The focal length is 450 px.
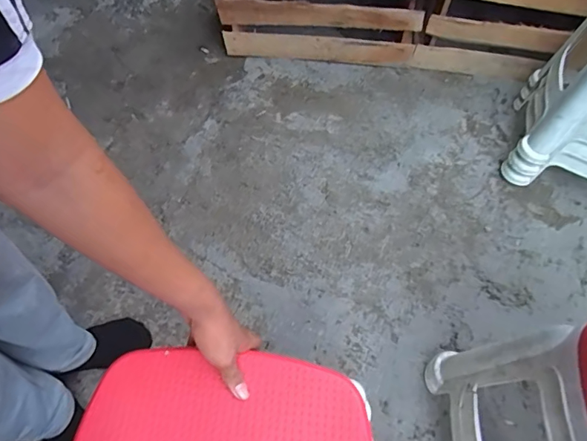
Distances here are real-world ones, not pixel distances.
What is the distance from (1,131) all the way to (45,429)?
0.801m

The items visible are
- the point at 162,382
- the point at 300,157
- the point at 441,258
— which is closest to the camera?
the point at 162,382

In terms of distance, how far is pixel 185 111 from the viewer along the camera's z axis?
1.318 metres

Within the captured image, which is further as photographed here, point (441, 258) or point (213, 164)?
point (213, 164)

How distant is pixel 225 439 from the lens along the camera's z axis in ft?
1.740

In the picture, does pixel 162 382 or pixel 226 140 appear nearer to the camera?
pixel 162 382

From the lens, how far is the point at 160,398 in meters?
0.553

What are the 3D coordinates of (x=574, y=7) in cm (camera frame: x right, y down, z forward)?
(68.2, -51.9, 106.0)

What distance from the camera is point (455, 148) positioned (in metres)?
1.215

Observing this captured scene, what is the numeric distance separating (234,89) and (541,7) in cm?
85.0

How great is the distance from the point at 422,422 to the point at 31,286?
0.753 metres

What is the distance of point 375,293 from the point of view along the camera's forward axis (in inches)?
41.00

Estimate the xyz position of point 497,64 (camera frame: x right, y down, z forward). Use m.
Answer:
(0.578, -0.445, 1.249)

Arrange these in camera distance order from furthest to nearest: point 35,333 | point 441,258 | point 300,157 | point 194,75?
point 194,75, point 300,157, point 441,258, point 35,333

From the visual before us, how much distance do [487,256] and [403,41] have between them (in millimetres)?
651

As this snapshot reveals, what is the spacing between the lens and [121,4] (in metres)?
1.510

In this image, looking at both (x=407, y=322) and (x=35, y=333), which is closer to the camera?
(x=35, y=333)

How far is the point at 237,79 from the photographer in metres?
1.356

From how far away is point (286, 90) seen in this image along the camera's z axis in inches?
51.68

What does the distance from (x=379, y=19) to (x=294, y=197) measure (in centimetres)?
52.9

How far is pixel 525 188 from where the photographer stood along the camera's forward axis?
113.3 centimetres

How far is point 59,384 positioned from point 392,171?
34.63 inches

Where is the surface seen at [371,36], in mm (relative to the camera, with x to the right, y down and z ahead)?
(225, -532, 1256)
